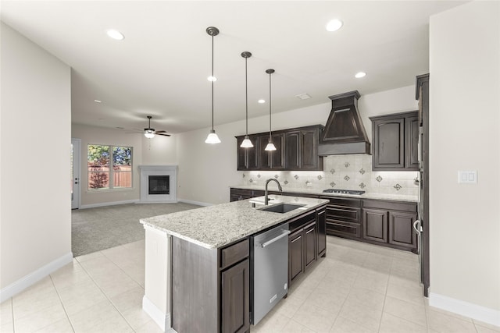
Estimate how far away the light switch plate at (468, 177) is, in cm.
191.6
